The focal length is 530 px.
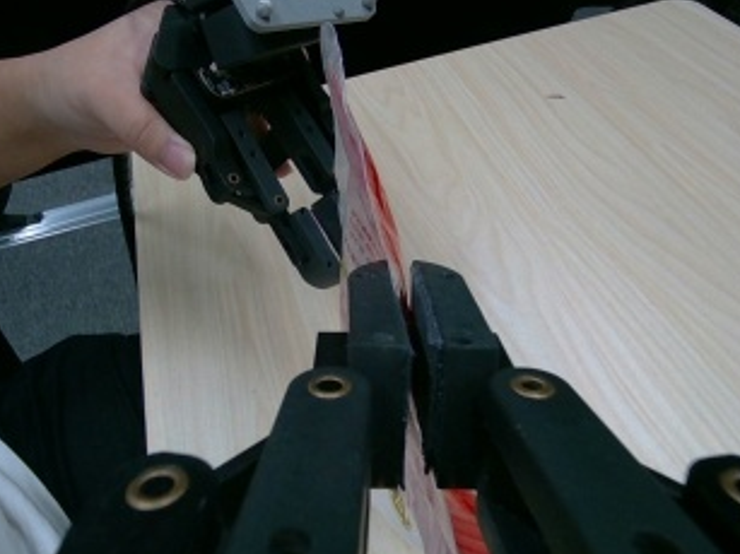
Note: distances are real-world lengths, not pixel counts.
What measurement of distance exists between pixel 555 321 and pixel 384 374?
27.4cm

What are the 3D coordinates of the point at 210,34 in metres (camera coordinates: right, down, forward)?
(-0.063, -0.097, 0.205)

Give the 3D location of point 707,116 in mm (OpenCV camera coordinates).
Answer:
(280, -133, 438)

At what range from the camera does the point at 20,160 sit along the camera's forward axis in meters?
0.301

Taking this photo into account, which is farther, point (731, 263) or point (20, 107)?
point (731, 263)

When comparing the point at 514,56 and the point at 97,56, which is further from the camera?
the point at 514,56

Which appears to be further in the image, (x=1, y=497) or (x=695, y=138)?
(x=695, y=138)

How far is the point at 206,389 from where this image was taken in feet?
1.047

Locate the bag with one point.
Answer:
[357,210]

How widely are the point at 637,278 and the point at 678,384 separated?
0.075m

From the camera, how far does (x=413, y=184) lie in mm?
414

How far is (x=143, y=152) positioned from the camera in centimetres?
23.1

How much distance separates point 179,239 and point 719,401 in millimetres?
368

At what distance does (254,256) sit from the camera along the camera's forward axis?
38.1 cm

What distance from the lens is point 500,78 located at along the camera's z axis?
0.491 metres

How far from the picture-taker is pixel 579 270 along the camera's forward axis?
35.3 cm

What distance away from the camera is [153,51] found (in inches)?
8.55

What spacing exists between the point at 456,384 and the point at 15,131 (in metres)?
0.307
